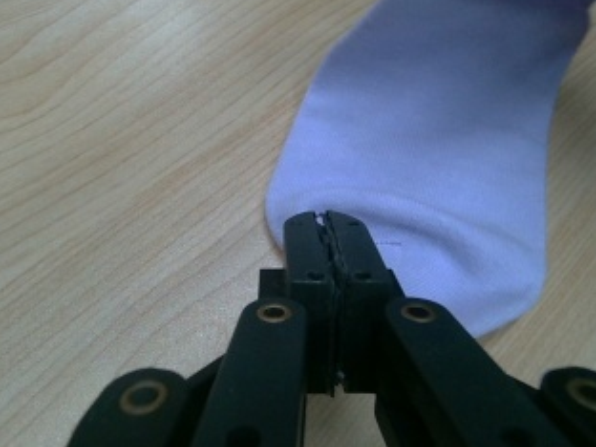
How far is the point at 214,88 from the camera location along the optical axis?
5.55 inches

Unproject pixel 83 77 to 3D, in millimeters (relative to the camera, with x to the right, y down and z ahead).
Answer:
(-72, -49, 136)

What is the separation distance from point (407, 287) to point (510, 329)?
3.9 centimetres

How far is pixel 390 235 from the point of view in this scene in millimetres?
104

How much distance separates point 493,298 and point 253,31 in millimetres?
123

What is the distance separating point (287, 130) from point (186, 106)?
0.035 metres

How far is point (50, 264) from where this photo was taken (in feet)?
0.349

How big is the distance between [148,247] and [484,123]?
0.117m

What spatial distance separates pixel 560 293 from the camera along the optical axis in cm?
12.2

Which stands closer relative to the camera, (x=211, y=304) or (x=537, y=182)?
(x=211, y=304)

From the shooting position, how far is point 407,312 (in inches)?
2.78

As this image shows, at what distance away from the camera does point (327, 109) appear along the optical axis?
0.131 metres

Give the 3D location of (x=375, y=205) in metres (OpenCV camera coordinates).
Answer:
(0.019, -0.005, 0.105)

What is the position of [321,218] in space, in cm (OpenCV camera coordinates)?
(0.6, -0.1, 10.1)

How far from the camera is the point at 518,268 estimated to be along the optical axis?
120mm

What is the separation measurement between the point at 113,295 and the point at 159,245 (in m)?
0.018

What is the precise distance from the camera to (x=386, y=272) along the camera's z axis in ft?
0.252

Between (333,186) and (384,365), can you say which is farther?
(333,186)

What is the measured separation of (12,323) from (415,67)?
142 millimetres

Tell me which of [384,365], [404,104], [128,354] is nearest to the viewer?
[384,365]

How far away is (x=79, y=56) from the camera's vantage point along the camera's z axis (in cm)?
14.0

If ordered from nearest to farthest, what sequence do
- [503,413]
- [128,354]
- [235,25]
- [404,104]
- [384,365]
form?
[503,413] → [384,365] → [128,354] → [404,104] → [235,25]
